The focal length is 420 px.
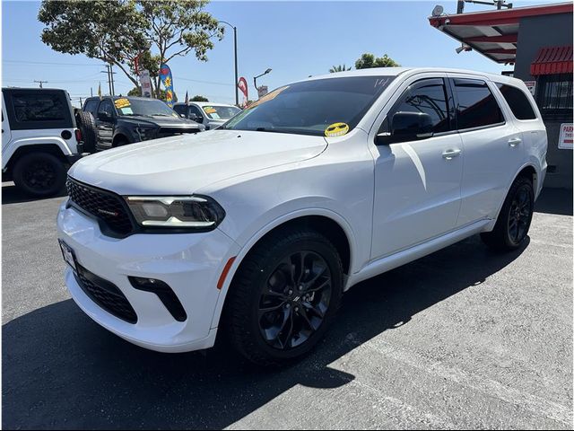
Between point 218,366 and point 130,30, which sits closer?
point 218,366

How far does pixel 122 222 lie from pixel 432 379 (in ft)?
6.42

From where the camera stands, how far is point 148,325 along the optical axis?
2170 millimetres

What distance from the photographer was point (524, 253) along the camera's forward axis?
470cm

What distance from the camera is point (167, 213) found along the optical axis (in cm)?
211

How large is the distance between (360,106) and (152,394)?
2234 mm

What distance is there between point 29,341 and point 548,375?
3322mm

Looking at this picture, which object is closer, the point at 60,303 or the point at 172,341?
the point at 172,341

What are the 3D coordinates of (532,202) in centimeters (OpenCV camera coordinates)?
(270, -14, 465)

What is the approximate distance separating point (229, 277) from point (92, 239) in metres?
0.79

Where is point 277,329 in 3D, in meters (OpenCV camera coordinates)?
(-0.05, 0.67, 2.47)

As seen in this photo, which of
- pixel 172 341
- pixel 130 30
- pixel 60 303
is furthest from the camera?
pixel 130 30

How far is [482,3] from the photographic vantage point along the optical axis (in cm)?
1039

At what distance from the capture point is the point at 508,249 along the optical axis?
456cm

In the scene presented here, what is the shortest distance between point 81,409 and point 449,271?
3332mm

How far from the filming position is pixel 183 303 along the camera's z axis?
6.77ft

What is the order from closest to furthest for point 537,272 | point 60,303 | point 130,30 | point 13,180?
point 60,303, point 537,272, point 13,180, point 130,30

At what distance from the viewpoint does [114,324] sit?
2.30 m

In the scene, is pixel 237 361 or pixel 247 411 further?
pixel 237 361

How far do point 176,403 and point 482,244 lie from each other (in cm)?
403

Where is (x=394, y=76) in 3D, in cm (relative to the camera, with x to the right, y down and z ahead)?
(80, -103, 316)

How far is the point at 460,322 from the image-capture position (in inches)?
123

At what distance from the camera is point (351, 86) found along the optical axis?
10.7 feet
